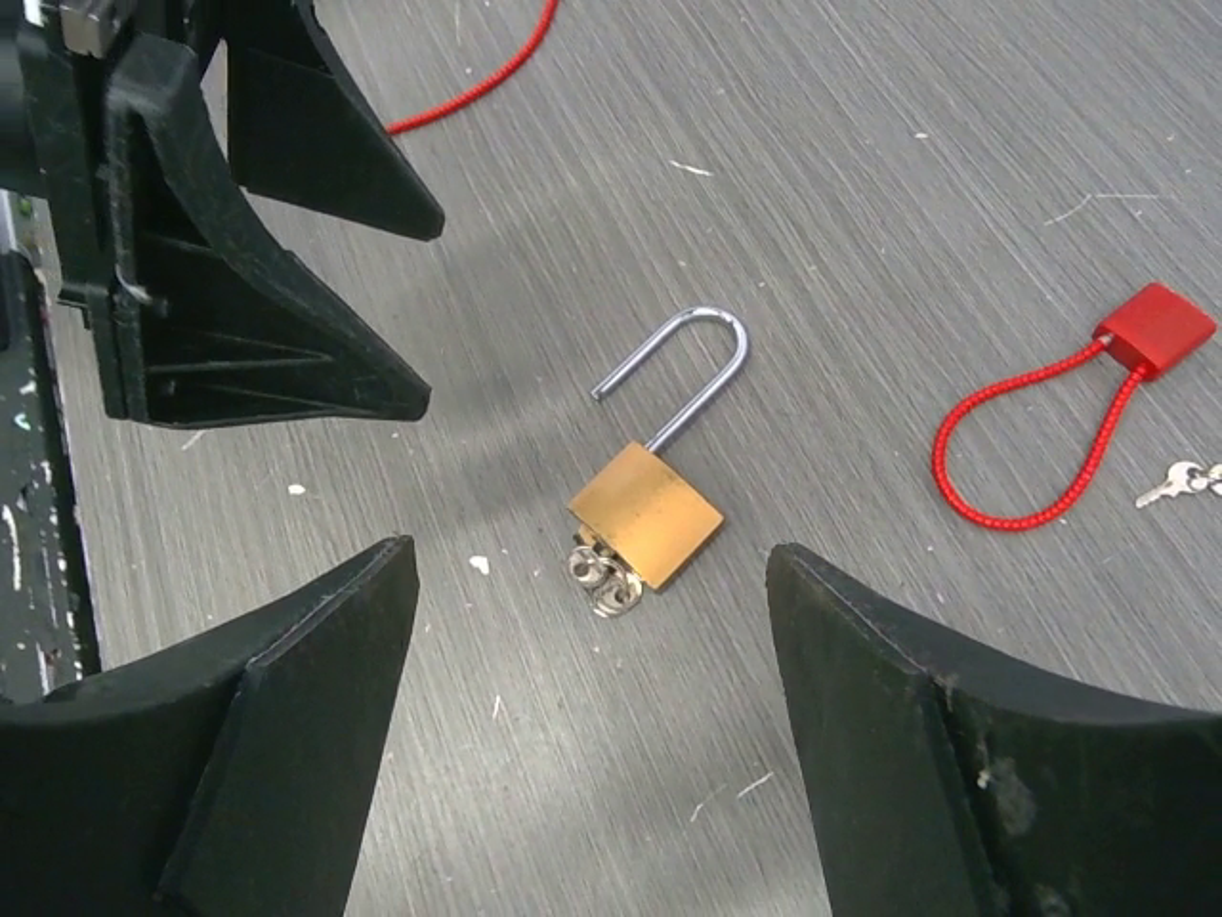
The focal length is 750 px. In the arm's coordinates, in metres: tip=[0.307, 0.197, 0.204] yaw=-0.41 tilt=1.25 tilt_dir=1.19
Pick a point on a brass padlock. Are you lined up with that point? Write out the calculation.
Brass padlock: pixel (642, 516)
Going straight down, the gripper lands at: (635, 669)
Offset right in the image ≈ 0.004 m
Offset up in the image ≈ 0.063 m
Image right, in the arm's axes = (cos(yaw), sin(yaw)) = (cos(-0.41), sin(-0.41)) = (0.917, -0.399)
Image up, in the arm's axes = (-sin(yaw), cos(yaw)) = (0.399, 0.917)
Move = offset right * image right + offset up * image up = 0.004 * (0.917, -0.399) + 0.063 * (0.399, 0.917) = (0.029, 0.056) m
New position = tip + move = (0.307, 0.197) + (0.029, 0.056) = (0.336, 0.253) m
Distance to move = sqrt(0.029^2 + 0.056^2) = 0.063 m
Lined up (within 0.02 m)? 0.063 >= 0.02, so no
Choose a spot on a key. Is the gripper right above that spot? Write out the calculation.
Key: pixel (1186, 476)
Going straight down, the gripper lands at: (635, 669)
Offset right in the image ≈ 0.240 m
Offset up in the image ≈ 0.076 m
Image right, in the arm's axes = (cos(yaw), sin(yaw)) = (cos(-0.41), sin(-0.41)) = (0.917, -0.399)
Image up, in the arm's axes = (-sin(yaw), cos(yaw)) = (0.399, 0.917)
Move = offset right * image right + offset up * image up = 0.240 * (0.917, -0.399) + 0.076 * (0.399, 0.917) = (0.250, -0.026) m
New position = tip + move = (0.307, 0.197) + (0.250, -0.026) = (0.557, 0.171) m
Distance to move = sqrt(0.250^2 + (-0.026)^2) = 0.251 m
Lined up (within 0.02 m)? 0.251 >= 0.02, so no
